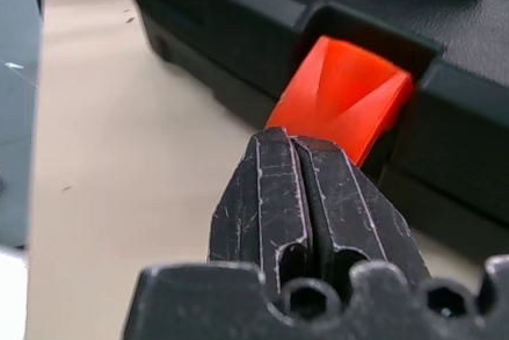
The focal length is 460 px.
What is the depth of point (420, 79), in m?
0.117
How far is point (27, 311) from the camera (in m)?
0.136
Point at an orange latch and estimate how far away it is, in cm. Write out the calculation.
Position in the image: (344, 93)
Edges: (294, 74), (391, 129)
Apparent span = sqrt((391 - 294)^2 + (129 - 74)^2) = 112 px
Actual span ≈ 2.8 cm
Depth = focal length * actual span / apparent span = 460 * 2.8 / 112 = 11.5 cm
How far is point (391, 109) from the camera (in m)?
0.110
